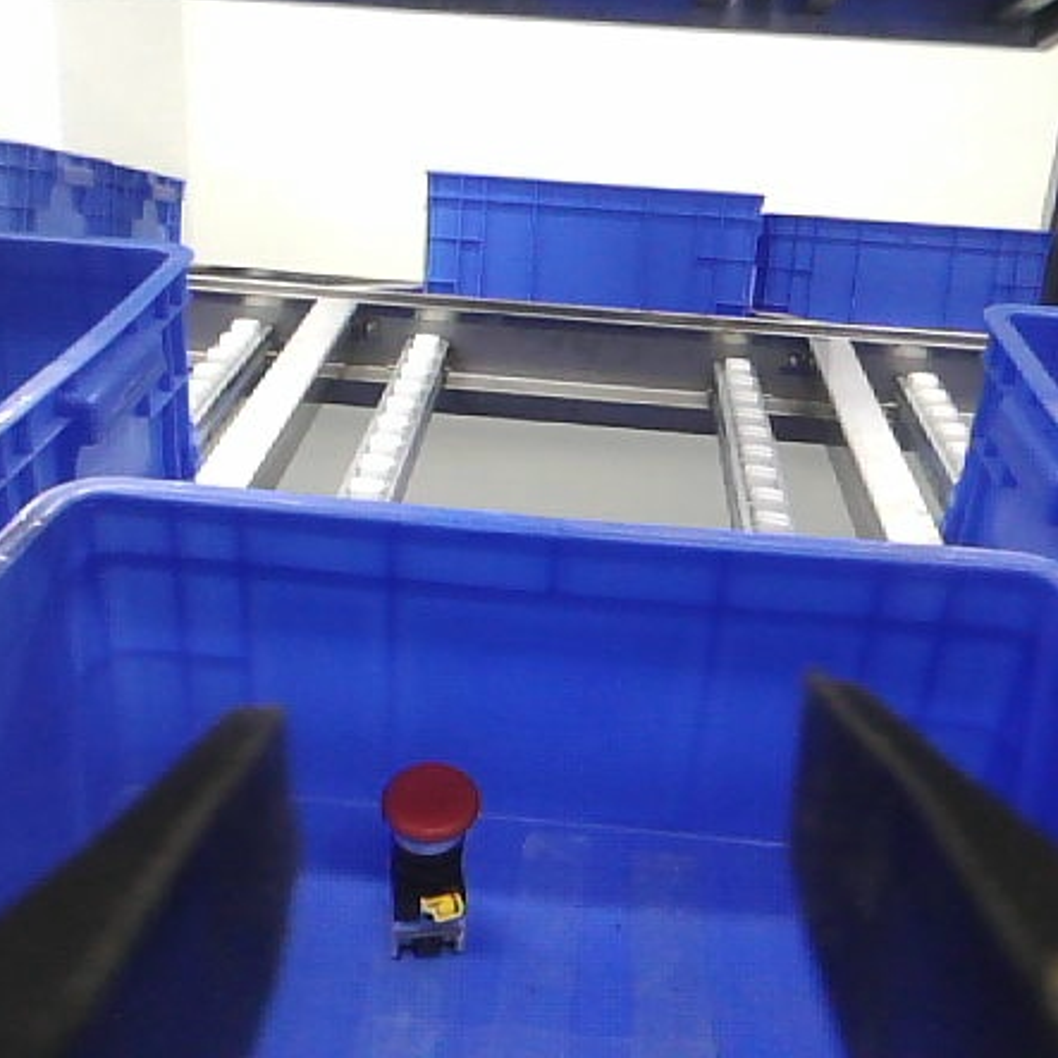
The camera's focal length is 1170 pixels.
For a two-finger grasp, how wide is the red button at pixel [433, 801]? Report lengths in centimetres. It's about 3.7 centimeters across.
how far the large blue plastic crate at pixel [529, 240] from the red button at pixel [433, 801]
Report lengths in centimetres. The distance is about 105.1 centimeters.
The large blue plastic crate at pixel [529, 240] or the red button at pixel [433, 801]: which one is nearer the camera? The red button, it seems.
